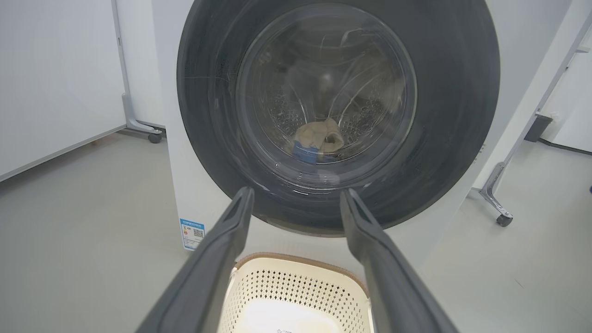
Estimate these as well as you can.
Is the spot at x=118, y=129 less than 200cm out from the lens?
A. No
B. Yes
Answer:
B
